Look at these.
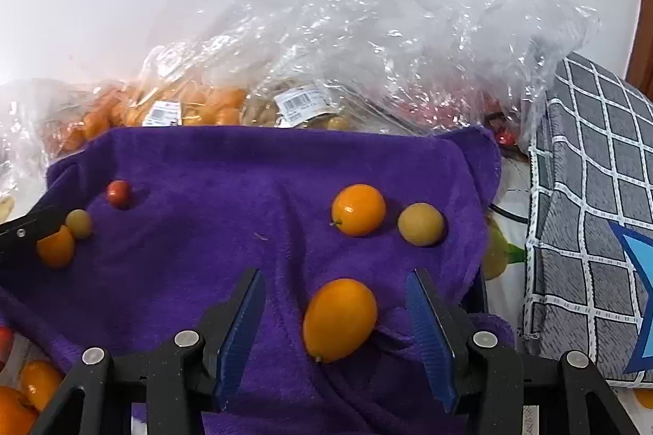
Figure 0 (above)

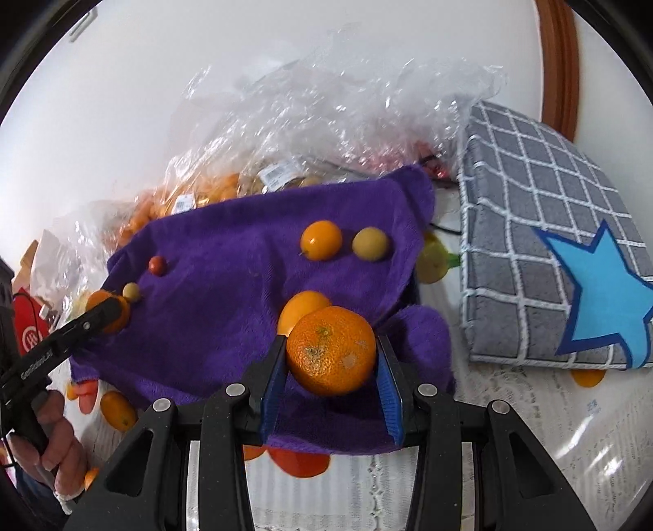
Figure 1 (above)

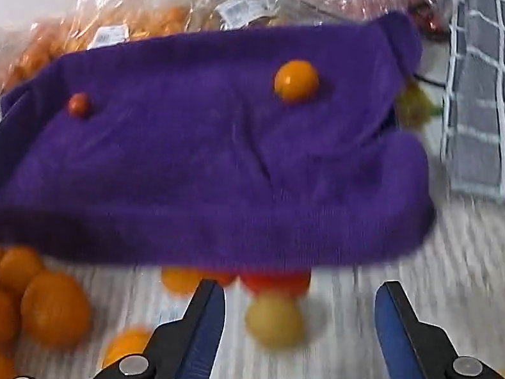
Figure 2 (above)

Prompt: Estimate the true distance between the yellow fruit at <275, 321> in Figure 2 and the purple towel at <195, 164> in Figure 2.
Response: The distance from the yellow fruit at <275, 321> in Figure 2 to the purple towel at <195, 164> in Figure 2 is 131 mm.

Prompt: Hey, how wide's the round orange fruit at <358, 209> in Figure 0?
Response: Edge to edge, the round orange fruit at <358, 209> in Figure 0 spans 34 mm.

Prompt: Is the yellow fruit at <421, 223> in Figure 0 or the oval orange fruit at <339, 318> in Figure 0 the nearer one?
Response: Of the yellow fruit at <421, 223> in Figure 0 and the oval orange fruit at <339, 318> in Figure 0, nearest the camera position is the oval orange fruit.

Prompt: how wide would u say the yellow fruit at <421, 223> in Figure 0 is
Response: The estimated width of the yellow fruit at <421, 223> in Figure 0 is 29 mm.

